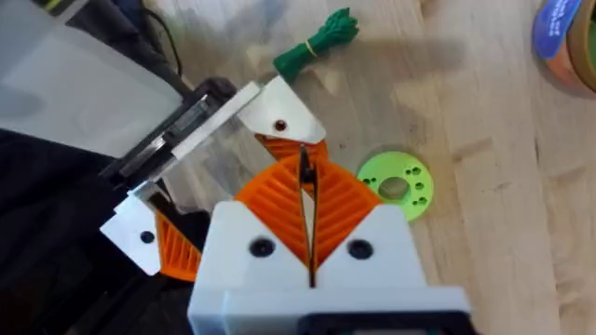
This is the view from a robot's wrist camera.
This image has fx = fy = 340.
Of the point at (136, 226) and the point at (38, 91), the point at (136, 226) is lower.
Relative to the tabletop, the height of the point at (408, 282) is 31.5 cm.
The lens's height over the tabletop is 40.0 cm.
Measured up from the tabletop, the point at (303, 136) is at 17.2 cm.
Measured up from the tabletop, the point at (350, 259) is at 30.8 cm.
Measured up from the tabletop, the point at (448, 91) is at 0.0 cm.
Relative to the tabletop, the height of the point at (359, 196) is 26.5 cm.
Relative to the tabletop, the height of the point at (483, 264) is 0.0 cm.
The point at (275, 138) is 17.0 cm above the tabletop.
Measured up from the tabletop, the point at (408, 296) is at 32.8 cm.
